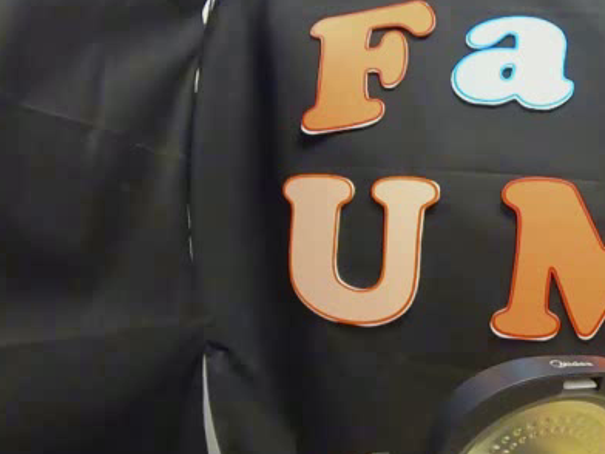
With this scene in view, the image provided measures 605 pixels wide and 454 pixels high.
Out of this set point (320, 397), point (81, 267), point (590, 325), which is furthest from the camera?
point (320, 397)

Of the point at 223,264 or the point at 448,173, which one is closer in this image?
the point at 448,173

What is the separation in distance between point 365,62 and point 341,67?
0.05 meters

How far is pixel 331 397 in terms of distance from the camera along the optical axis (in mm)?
959

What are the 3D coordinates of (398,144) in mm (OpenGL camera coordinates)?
(176, 177, -910)

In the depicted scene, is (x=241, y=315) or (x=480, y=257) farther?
(x=241, y=315)

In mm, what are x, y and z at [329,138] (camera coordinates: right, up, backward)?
(48, 201, -987)

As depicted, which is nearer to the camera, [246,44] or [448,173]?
[448,173]

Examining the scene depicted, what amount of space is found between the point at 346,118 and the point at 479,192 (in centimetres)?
32.6

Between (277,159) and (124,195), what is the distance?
1.101 feet

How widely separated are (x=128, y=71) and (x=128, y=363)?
2.067 ft

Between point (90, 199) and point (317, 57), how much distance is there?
56.9 cm

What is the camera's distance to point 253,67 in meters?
1.13

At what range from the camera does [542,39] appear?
810mm

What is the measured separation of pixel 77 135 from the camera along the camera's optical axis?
82.5cm

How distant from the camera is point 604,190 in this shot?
712 millimetres

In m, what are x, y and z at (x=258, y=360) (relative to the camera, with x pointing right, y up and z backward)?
(-0.112, -0.326, -1.065)

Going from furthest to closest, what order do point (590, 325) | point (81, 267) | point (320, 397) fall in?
point (320, 397)
point (81, 267)
point (590, 325)

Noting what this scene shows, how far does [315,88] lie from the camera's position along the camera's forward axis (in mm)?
1017

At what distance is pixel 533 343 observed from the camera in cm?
73.9

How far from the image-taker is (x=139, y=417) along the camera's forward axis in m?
0.88

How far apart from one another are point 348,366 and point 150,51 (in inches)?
33.67

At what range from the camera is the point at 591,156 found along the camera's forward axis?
2.418ft
